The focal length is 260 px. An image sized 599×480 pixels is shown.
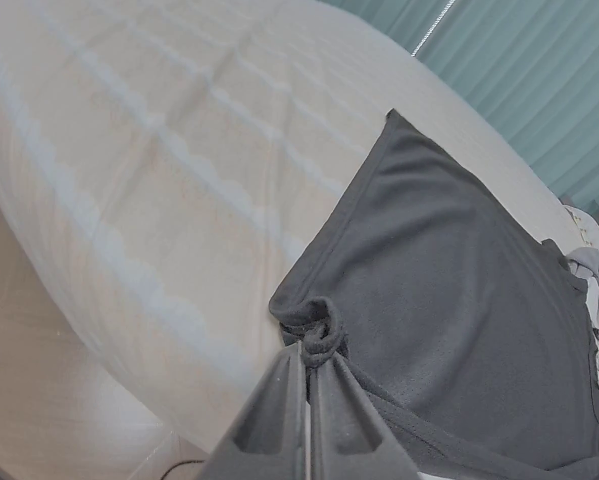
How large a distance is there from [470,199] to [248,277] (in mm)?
300

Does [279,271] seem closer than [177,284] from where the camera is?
No

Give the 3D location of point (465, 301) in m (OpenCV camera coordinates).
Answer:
(0.135, 0.052, 0.191)

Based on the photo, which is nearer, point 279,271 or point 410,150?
point 279,271

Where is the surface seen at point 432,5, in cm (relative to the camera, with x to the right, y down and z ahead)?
(74.1, -128.8, 101.4)

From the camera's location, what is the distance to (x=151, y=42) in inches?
8.04

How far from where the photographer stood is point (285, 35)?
0.37 m

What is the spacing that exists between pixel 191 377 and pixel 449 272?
0.20m

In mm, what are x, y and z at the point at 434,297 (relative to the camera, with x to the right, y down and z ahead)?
(97, 43, 176)

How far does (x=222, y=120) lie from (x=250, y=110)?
0.03m

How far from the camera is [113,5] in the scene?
21.2 cm

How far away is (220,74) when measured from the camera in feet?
0.74

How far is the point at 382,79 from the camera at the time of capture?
0.47 m

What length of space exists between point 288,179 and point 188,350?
0.13 m

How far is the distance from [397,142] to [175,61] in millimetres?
262

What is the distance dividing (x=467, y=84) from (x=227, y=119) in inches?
63.66

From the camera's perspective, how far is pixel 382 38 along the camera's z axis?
879 mm

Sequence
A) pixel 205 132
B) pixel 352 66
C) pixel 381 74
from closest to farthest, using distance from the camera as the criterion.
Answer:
pixel 205 132, pixel 352 66, pixel 381 74

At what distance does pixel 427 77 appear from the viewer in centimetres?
81.7

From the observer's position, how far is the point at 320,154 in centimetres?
22.7

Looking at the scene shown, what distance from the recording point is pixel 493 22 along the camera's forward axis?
90.0 cm

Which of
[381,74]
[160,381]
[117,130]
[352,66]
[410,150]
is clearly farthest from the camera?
[381,74]

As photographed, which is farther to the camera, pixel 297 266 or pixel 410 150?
pixel 410 150
